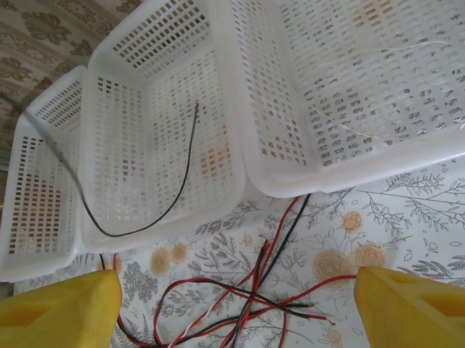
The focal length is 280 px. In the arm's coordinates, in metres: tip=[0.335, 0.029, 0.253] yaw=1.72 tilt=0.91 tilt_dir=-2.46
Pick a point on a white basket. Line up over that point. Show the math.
White basket: at (405, 93)
Where the gripper would land: (366, 266)
Gap right in the image ≈ 0.066 m
Gap up in the image ≈ 0.170 m
Image right, in the arm's axes = (cos(yaw), sin(yaw)) = (cos(1.72), sin(1.72)) = (-0.149, 0.989)
Image up, in the arm's axes = (-sin(yaw), cos(yaw)) = (-0.989, -0.149)
Move = gap right × image right + gap up × image up = 0.066 × (-0.149, 0.989) + 0.170 × (-0.989, -0.149) = (-0.178, 0.040) m
Goal = tip + move = (0.335, 0.029) + (-0.178, 0.040) = (0.157, 0.069) m
Length of the move = √((-0.178)² + 0.040²) = 0.182 m
Already lined up (within 0.02 m)? 0.182 ≥ 0.02, so no
